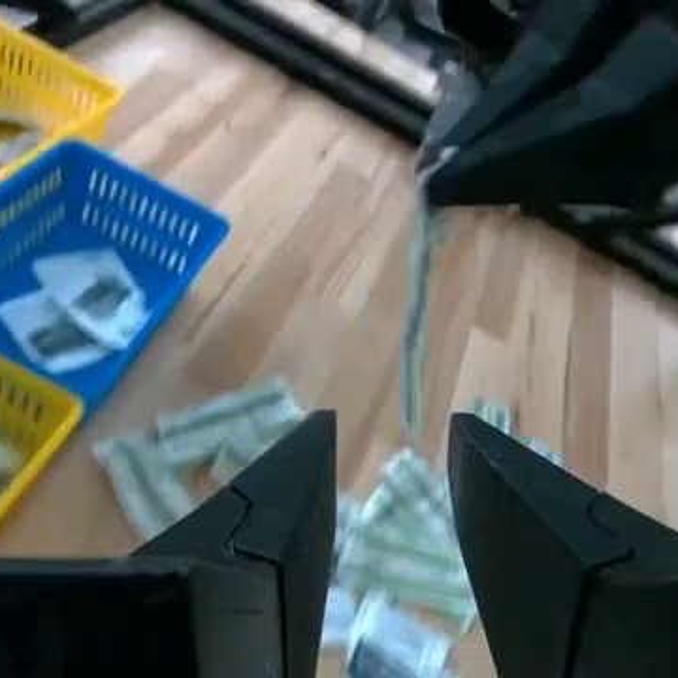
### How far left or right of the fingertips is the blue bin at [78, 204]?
My estimate is 18.1 cm to the left.

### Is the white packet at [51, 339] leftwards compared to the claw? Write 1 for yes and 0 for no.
1

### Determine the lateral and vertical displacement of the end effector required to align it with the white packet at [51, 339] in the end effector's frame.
It's 17.3 cm to the left and 5.8 cm down.

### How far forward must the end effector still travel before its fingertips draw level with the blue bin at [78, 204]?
30.0 cm from the fingertips.

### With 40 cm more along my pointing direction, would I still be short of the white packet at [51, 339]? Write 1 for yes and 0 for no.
0

